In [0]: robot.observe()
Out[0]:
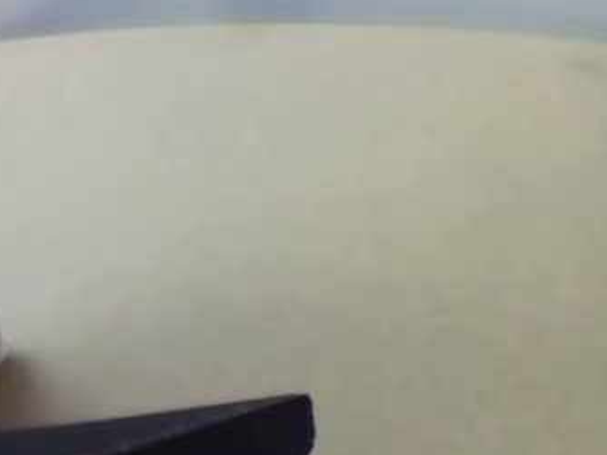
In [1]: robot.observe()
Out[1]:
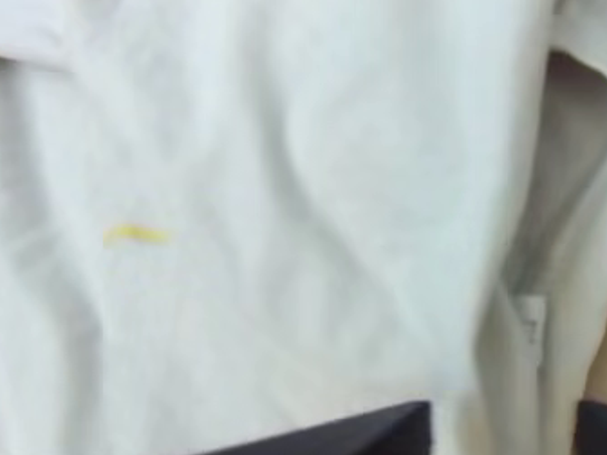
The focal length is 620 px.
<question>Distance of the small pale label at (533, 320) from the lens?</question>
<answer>0.14 m</answer>
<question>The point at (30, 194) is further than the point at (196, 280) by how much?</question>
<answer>0.04 m</answer>
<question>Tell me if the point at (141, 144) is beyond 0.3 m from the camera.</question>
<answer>No</answer>
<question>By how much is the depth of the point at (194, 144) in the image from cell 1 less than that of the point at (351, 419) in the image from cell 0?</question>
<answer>0.11 m</answer>
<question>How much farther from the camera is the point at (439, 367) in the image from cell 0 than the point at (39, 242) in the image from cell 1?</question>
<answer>0.09 m</answer>
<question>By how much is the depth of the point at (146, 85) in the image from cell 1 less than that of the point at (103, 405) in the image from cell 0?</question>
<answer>0.14 m</answer>
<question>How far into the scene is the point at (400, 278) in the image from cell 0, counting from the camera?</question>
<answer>0.33 m</answer>
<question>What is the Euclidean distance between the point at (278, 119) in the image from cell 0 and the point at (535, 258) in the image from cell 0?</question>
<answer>0.22 m</answer>
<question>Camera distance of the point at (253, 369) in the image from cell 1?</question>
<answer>0.16 m</answer>
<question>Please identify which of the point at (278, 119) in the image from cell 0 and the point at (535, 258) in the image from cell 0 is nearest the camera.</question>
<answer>The point at (535, 258) in the image from cell 0</answer>
